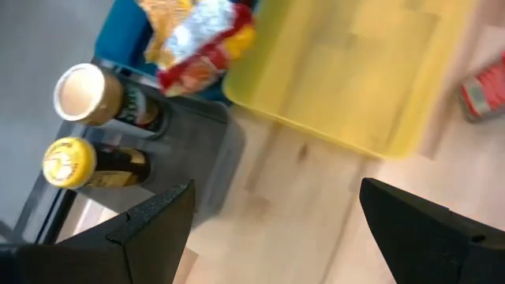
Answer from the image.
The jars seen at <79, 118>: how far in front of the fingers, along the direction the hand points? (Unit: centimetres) 14
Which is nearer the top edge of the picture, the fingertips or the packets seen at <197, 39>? the packets seen at <197, 39>
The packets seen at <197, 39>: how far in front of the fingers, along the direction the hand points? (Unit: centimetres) 15
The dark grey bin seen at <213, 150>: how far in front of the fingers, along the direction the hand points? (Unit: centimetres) 21
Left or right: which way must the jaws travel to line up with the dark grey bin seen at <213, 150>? left
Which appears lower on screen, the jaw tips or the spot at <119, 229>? the spot at <119, 229>
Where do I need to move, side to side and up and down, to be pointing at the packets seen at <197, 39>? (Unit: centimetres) 6 left / 7 up
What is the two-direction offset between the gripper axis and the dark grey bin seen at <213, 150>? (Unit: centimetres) 6 left / 6 down
